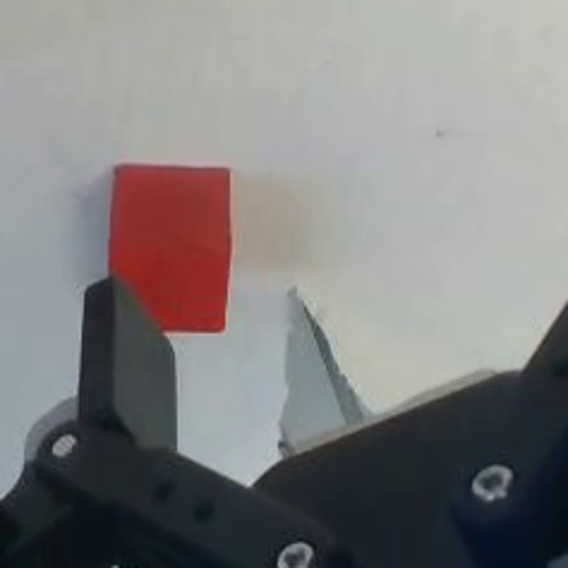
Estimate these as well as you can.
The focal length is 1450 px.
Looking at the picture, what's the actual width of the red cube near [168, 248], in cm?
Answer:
Looks like 4.7 centimetres.
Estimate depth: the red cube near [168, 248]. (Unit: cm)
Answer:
That's 57.4 centimetres.
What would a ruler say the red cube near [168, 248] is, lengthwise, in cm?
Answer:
close to 6.7 centimetres
